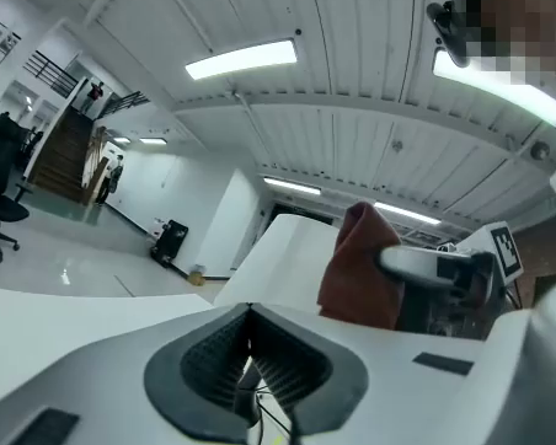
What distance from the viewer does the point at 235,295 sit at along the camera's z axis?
24.3 centimetres

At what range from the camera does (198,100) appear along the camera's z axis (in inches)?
98.07

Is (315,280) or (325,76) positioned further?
(325,76)

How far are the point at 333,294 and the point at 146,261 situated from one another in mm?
3611

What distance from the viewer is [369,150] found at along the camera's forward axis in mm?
2547

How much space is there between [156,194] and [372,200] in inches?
185.70

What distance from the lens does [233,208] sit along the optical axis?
3.795 m

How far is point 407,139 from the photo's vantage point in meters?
2.045

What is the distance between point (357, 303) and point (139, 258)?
11.844 feet

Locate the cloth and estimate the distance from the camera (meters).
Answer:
(358,271), 0.173 meters

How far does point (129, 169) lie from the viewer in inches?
170.65

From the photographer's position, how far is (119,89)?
358.0 cm

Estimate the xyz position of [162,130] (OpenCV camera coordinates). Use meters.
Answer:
(-2.834, -2.337, 3.784)

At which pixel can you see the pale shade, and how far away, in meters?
[288, 252], 0.243 meters

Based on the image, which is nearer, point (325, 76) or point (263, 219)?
point (325, 76)

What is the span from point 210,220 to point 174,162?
6.645 ft

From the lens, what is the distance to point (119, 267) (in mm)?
2061

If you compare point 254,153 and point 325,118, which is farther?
point 254,153

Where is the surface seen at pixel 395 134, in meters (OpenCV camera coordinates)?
(1.514, -1.077, 2.068)
